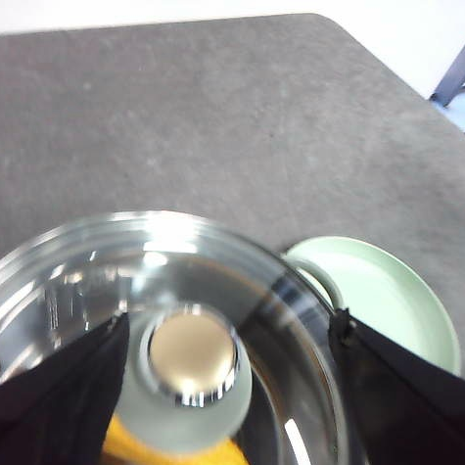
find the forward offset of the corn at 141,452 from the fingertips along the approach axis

1.5 in

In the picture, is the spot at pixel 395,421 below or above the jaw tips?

Below

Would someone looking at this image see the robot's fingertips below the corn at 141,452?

No

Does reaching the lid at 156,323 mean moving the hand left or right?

Left

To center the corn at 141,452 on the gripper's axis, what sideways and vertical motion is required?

1.6 in left, 3.5 in down

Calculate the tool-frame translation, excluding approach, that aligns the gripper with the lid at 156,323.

1.4 in left, 1.5 in down

